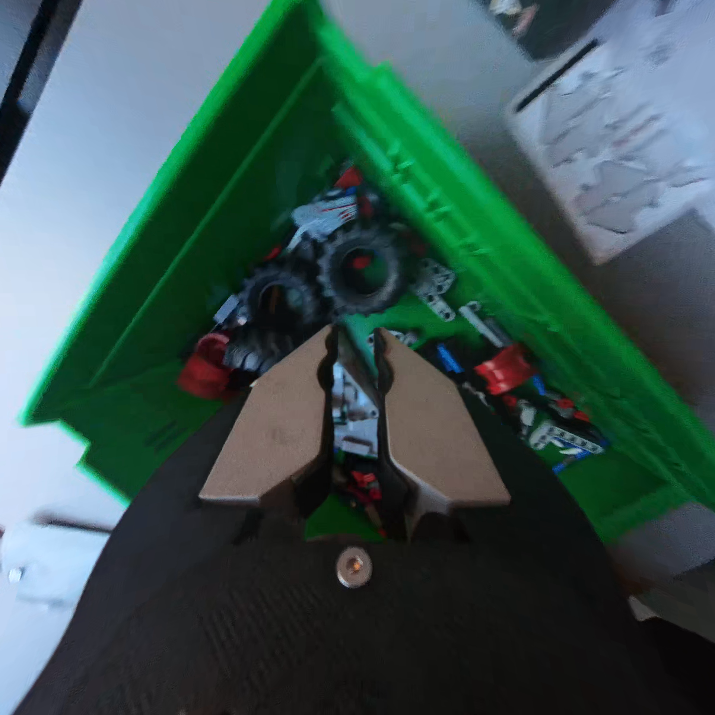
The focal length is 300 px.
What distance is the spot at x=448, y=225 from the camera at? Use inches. 5.4 in.
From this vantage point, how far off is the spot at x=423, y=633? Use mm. 43 mm.
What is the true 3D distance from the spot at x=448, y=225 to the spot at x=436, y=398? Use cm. 8.8 cm.
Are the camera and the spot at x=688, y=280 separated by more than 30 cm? Nope.
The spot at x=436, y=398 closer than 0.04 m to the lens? Nope.
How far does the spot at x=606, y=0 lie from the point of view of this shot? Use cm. 15.2 cm.
